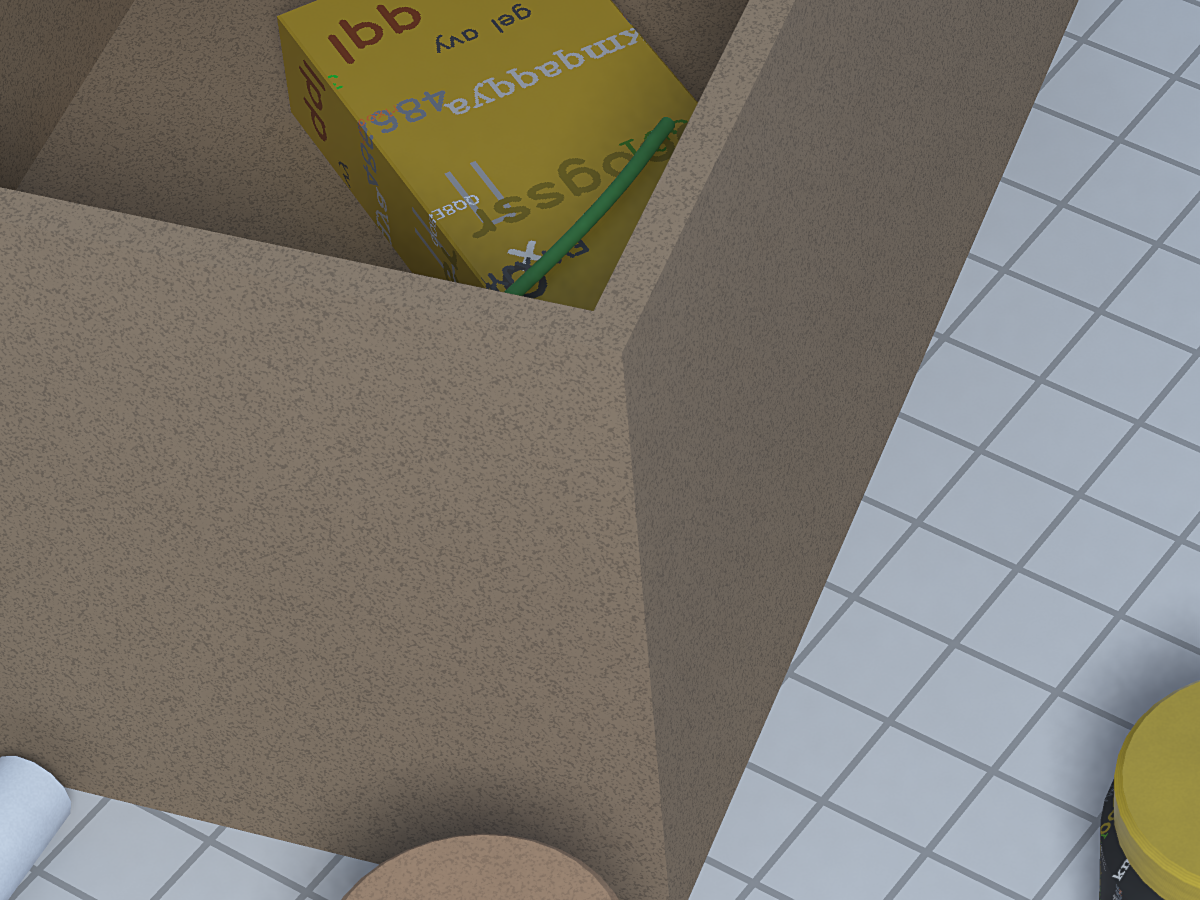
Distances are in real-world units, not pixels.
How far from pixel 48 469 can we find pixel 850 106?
0.233 meters

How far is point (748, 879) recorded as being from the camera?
1.313 meters

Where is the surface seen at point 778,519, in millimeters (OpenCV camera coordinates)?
(48, 19, 1318)

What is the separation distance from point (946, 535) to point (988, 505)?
17 millimetres

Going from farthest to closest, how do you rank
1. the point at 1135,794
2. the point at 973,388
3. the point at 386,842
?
the point at 973,388 > the point at 386,842 > the point at 1135,794

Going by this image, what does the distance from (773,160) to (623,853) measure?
18.8 centimetres

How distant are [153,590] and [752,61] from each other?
0.695 feet

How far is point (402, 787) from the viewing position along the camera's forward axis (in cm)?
129.6

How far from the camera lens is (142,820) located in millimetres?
1341

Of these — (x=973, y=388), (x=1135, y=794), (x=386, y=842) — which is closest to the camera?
(x=1135, y=794)

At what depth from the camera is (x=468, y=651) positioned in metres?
1.244

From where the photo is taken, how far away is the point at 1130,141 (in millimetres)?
1502

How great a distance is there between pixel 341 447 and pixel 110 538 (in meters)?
0.089

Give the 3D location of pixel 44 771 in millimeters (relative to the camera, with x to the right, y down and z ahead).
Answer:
(-150, 87, 1324)

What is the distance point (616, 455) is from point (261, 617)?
13.8cm

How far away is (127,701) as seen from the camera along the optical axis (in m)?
1.311

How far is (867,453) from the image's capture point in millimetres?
1401

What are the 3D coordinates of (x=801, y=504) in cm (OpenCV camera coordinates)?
(5.5, 1.5, 133.9)

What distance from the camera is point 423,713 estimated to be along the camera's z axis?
4.165ft

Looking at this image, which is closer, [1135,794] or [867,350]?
[1135,794]

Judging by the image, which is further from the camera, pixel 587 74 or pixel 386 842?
pixel 587 74

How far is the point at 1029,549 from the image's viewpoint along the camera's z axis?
4.556 feet
